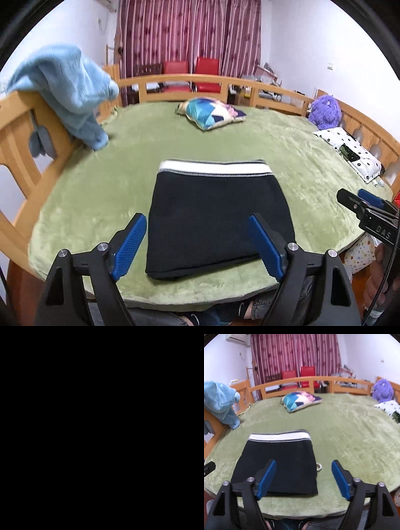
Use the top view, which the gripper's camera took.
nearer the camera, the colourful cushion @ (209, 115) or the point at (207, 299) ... the point at (207, 299)
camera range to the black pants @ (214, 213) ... 12.7 inches
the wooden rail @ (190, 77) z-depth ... 39.8 inches
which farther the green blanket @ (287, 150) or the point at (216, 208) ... the green blanket @ (287, 150)
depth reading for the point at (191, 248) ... 10.4 inches
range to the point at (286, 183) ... 19.3 inches
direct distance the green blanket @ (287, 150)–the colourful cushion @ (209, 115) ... 17.6 inches
